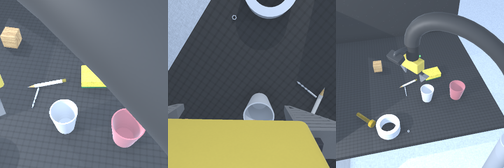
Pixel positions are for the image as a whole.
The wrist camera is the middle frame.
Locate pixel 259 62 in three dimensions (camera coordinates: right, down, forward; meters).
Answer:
(0.019, -0.056, 0.401)

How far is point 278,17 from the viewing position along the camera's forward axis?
0.366m

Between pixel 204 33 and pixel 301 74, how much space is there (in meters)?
0.262

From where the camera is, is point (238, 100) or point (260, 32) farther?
point (238, 100)

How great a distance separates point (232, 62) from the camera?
1.329 feet

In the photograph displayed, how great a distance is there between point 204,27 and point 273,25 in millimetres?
165

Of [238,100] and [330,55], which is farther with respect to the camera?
[238,100]

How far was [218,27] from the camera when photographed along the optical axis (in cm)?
38.1

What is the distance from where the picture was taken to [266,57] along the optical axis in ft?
1.299

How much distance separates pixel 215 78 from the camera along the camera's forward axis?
1.383 ft

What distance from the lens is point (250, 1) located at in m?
0.316

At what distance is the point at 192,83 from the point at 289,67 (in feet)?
0.853

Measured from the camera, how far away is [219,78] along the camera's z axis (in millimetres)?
421

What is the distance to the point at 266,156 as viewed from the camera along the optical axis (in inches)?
2.09

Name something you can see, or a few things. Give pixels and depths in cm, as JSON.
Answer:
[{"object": "nut", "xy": [236, 17], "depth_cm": 36.7}, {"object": "pen", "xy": [317, 102], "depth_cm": 41.4}, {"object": "cup", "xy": [258, 109], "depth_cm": 43.7}]

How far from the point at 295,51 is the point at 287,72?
0.055 metres

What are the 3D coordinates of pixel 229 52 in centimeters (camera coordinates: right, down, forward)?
(-5.6, -7.9, 39.8)
